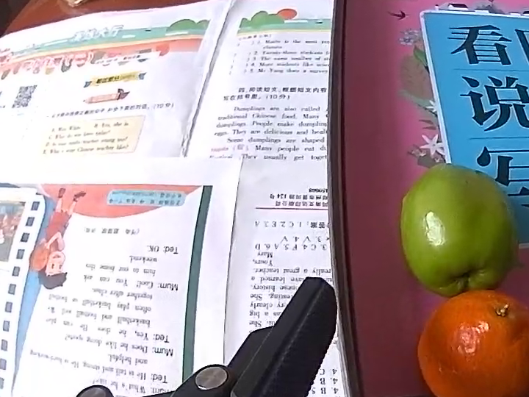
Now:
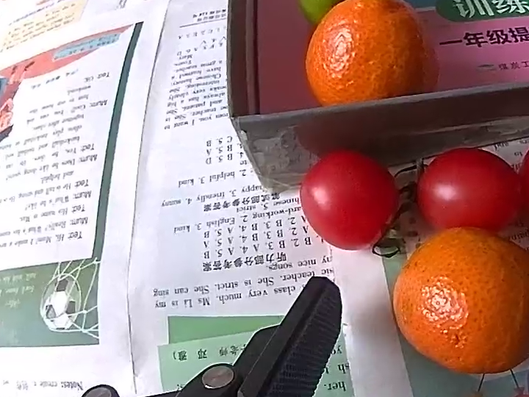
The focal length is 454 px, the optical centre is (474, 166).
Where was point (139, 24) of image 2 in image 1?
[207, 189]
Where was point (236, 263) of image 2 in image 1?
out of view
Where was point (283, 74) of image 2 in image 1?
[381, 320]
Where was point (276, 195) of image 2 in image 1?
out of view
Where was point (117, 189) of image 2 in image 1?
out of view
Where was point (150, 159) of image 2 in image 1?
hidden
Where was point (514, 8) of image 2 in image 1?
out of view
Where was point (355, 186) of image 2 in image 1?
out of view
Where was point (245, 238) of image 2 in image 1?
out of view
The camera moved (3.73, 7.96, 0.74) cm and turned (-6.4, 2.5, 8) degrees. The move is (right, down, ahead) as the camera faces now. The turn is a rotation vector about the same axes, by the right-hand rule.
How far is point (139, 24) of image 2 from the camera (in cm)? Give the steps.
In image 1: (207, 189)
Lens distortion: too large to triangulate
Estimated depth ~ 17.6 cm
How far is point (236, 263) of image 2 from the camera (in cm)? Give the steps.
In image 1: out of view, so can't triangulate
Estimated depth ~ 12.9 cm
